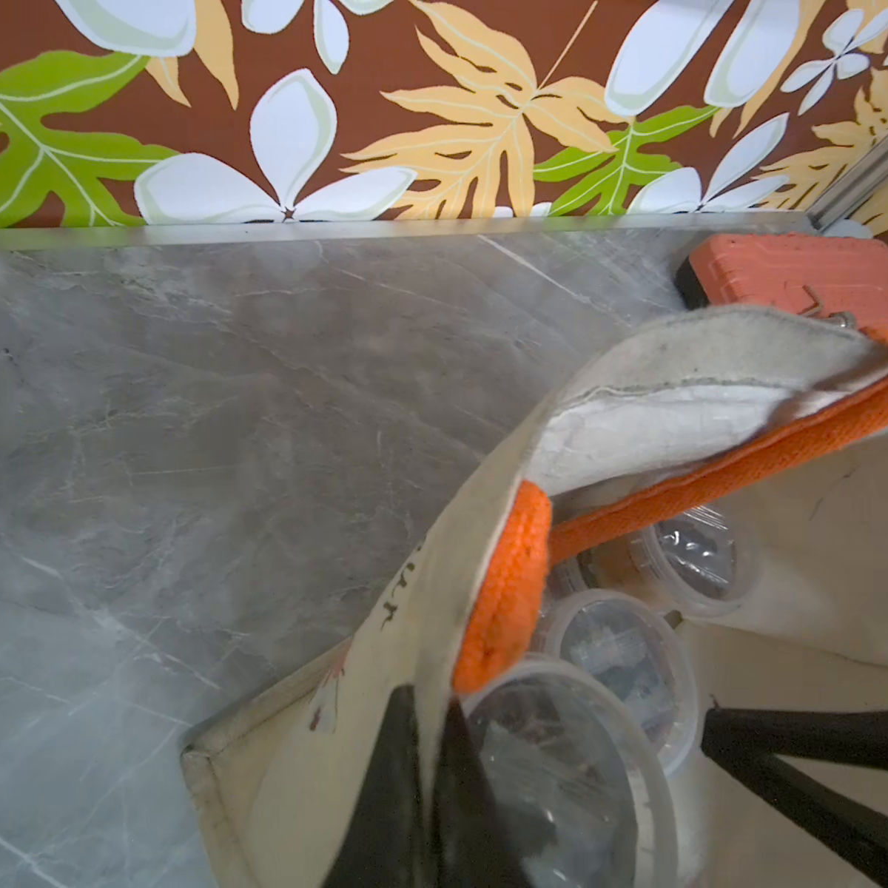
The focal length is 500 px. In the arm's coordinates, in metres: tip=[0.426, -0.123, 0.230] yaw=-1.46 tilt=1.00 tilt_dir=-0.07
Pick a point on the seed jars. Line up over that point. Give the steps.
Seed jars: pixel (620, 662)
Going straight down, the gripper lands at: (319, 728)
Offset right in the image ~ 0.111 m
Offset up in the image ~ 0.023 m
Image right, in the arm's axes = (cos(yaw), sin(yaw)) = (cos(-1.46), sin(-1.46)) = (0.111, -0.994)
Image up, in the arm's axes = (-sin(yaw), cos(yaw)) = (0.994, 0.111)
Move = offset right * image right + offset up * image up = 0.111 * (0.111, -0.994) + 0.023 * (0.994, 0.111) = (0.035, -0.108) m
Target = tip + move = (0.426, -0.123) + (0.035, -0.108) = (0.461, -0.231) m
Distance to move = sqrt(0.035**2 + (-0.108)**2) = 0.114 m
Lined up to begin with (within 0.02 m)? 0.114 >= 0.02, so no
